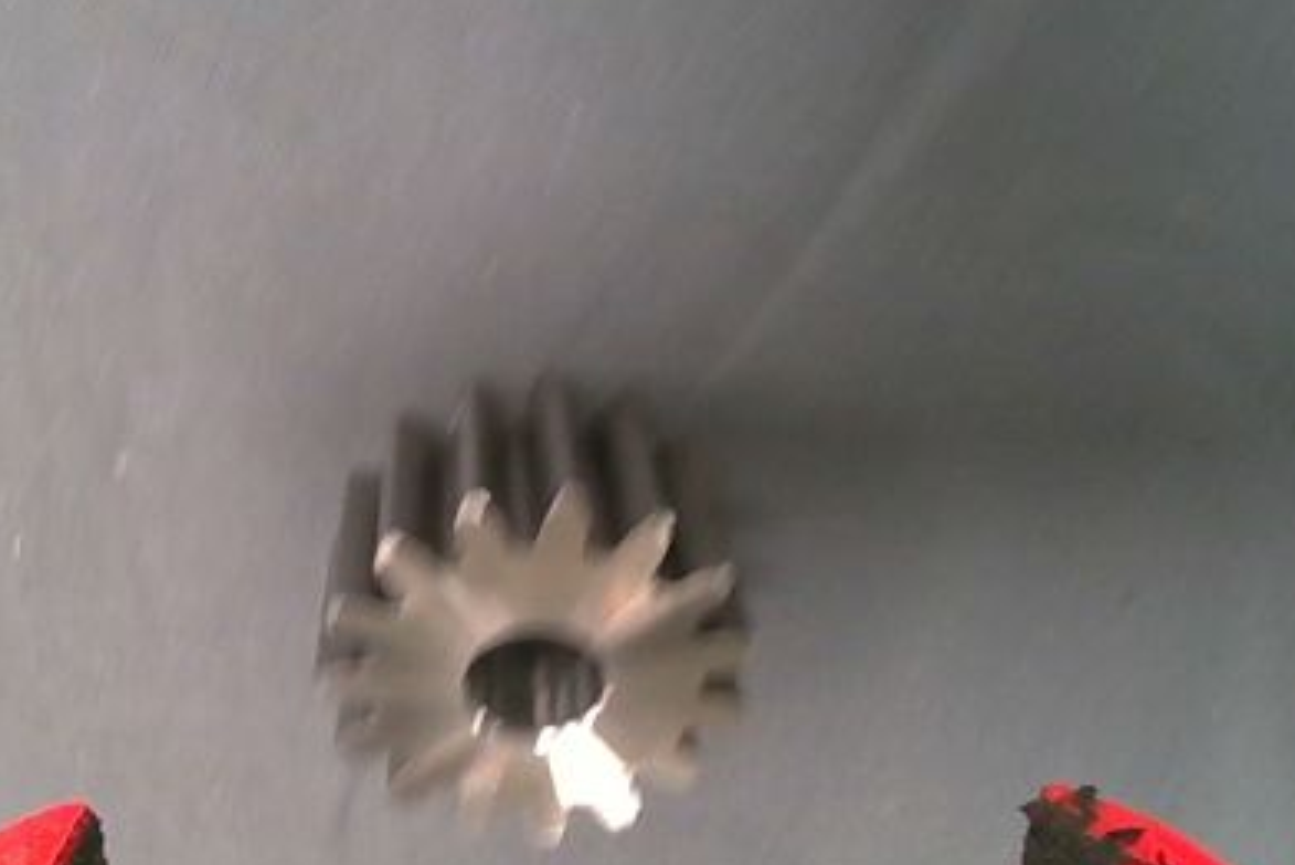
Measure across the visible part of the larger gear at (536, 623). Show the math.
Actual size ≈ 5.2 cm
Edge pixels: (492, 811), (590, 401)
Size in pixels = √((590 − 492)² + (811 − 401)²) = 422 px
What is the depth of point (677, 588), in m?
0.140
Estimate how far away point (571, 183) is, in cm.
14.6
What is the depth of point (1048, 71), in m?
0.140
